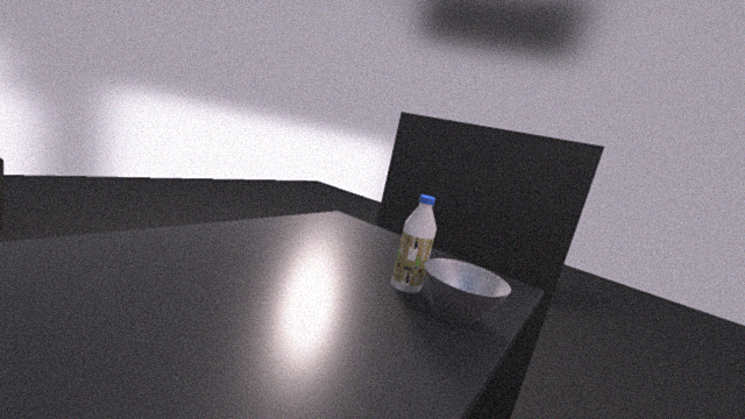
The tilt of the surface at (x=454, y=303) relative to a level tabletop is 61°.
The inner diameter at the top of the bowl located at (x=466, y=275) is 15 cm.
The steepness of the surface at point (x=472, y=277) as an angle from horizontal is 64°.
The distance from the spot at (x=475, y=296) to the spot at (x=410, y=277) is 17 cm.
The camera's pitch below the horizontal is 12°.
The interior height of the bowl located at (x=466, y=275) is 7 cm.
